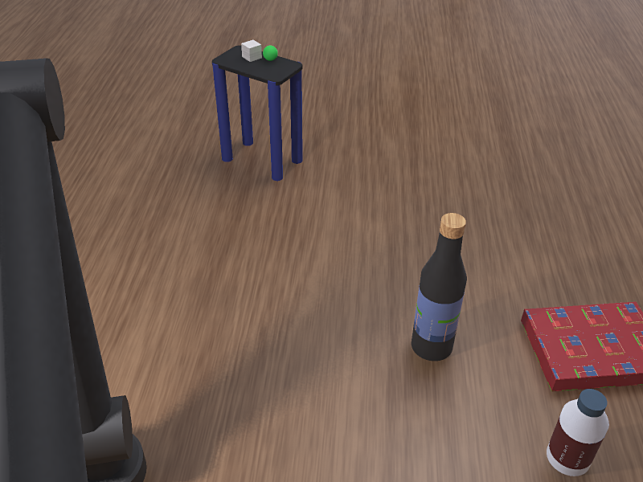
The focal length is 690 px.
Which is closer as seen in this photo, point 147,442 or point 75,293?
point 75,293

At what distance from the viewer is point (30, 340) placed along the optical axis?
15.76 inches

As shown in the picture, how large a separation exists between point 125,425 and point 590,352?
2.040 feet

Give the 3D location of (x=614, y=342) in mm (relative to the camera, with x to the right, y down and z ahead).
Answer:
(412, 143, 966)

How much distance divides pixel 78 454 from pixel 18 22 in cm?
176.5

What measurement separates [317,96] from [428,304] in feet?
2.54

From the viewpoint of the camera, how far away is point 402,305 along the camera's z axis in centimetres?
105.3

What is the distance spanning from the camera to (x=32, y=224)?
466mm

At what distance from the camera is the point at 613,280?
110.1 cm

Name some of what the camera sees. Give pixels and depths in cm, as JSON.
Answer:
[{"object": "bottle", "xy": [440, 293], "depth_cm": 88.5}, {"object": "box", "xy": [587, 345], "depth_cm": 96.2}, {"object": "ball", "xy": [270, 53], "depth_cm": 120.6}]

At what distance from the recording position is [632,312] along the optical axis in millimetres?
1010

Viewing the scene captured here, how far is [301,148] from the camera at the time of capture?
4.346 feet

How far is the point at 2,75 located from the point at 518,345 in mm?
754

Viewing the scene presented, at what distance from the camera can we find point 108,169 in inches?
52.08

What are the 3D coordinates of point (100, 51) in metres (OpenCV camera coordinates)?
(-0.549, -0.471, 1.710)

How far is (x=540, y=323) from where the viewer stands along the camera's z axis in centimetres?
99.2

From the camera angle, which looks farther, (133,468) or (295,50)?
(295,50)

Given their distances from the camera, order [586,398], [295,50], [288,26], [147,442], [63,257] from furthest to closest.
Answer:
[288,26]
[295,50]
[147,442]
[586,398]
[63,257]
